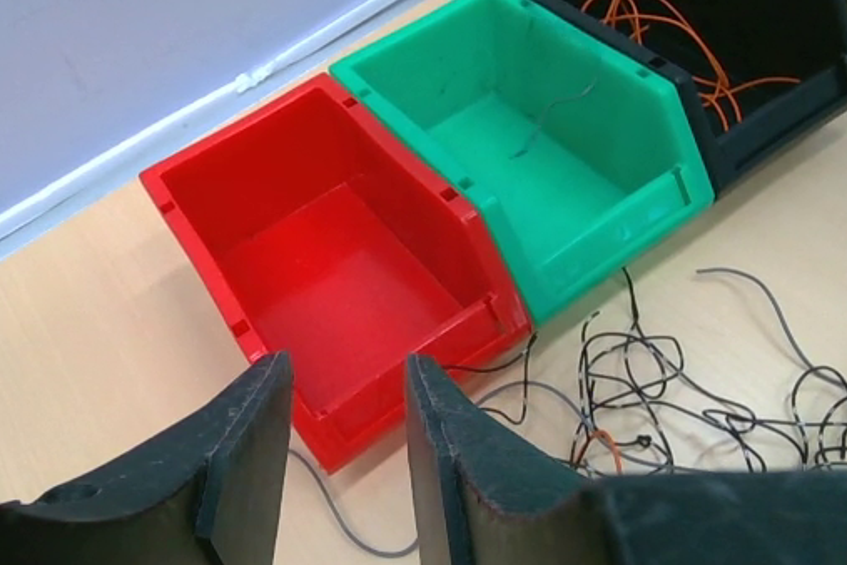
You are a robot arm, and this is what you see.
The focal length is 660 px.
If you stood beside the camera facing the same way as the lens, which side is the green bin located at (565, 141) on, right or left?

Right.

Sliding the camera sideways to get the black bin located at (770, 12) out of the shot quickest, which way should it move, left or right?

Left.

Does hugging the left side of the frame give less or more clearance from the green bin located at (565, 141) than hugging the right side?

More.

